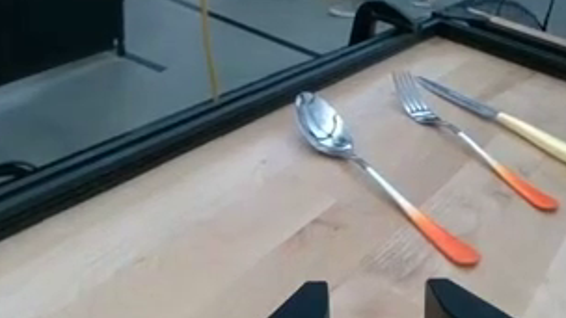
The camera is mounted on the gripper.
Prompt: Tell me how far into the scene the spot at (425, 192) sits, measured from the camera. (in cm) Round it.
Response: 45 cm

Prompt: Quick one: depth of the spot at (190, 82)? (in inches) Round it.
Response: 99 in

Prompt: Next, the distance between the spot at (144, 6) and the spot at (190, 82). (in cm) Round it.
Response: 93 cm

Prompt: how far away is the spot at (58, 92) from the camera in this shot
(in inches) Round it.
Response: 91 in

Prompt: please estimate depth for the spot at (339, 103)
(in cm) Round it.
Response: 56 cm

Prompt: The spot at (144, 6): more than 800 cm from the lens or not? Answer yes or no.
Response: no

